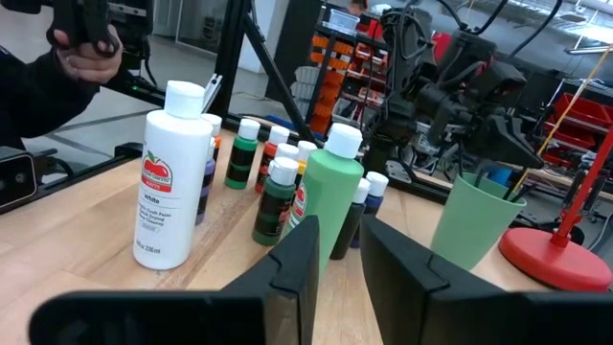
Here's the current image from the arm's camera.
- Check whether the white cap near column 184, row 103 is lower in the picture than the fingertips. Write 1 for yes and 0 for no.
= 0
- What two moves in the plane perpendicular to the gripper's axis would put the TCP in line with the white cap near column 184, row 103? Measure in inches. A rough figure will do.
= left: 4; up: 1
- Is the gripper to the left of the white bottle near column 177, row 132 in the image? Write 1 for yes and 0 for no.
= 0
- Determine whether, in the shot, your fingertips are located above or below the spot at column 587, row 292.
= above
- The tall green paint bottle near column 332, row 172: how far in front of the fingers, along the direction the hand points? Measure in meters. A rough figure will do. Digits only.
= 0.14
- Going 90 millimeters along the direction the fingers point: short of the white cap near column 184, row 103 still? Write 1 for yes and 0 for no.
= 1
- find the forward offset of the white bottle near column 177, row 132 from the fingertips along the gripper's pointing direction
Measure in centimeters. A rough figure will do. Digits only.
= 12
